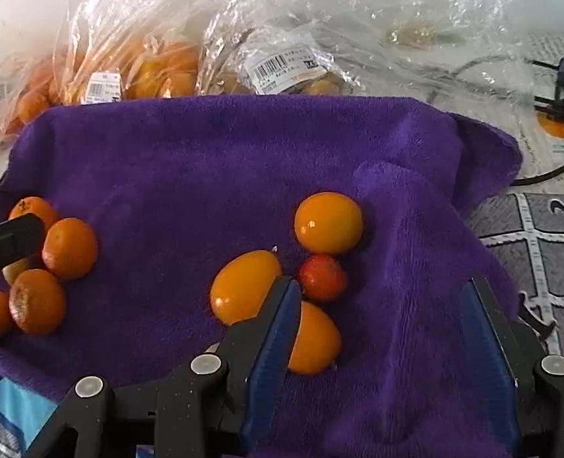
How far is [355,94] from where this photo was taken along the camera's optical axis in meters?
0.248

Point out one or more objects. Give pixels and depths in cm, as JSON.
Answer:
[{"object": "mandarins", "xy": [68, 247], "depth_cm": 22.8}, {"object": "kumquats", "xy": [328, 222], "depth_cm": 19.5}]

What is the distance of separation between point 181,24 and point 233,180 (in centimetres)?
17.3

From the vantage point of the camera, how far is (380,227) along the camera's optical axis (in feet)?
0.650

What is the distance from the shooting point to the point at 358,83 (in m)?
0.249

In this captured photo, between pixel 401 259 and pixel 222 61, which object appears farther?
pixel 222 61

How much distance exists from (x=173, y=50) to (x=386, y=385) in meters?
0.312

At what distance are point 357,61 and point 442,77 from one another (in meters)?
0.065

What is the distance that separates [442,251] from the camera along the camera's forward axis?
0.167 meters

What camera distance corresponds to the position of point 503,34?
0.246 m

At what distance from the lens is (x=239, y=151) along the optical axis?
271 mm

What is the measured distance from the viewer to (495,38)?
0.252 metres

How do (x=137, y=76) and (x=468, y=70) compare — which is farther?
(x=137, y=76)

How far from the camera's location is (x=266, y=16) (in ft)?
0.938

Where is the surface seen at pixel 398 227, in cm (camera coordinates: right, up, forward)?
(5.3, 0.0, 18.0)

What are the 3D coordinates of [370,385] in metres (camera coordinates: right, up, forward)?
(0.035, -0.068, 0.163)

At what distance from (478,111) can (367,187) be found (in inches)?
4.03

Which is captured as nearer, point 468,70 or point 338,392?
point 338,392
